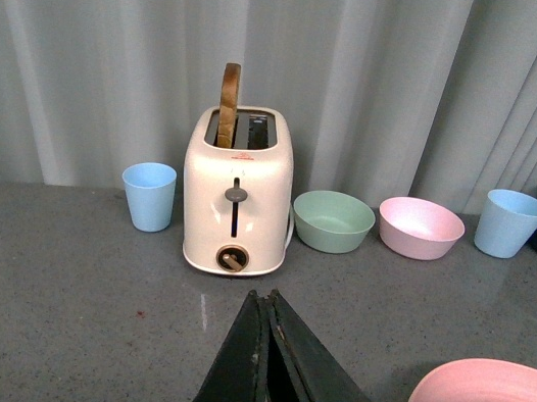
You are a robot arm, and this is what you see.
Tell me if the toaster would slide into a 7 inches opening without touching the sides.
[a] No [b] Yes
b
what is distance of the toaster to the camera
[a] 11 inches [b] 18 inches
b
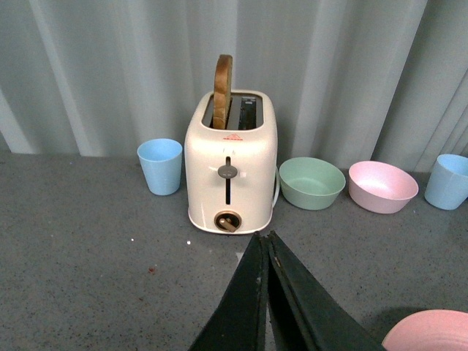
what is distance of the toaster to the camera
[a] 7 inches [b] 15 inches
b
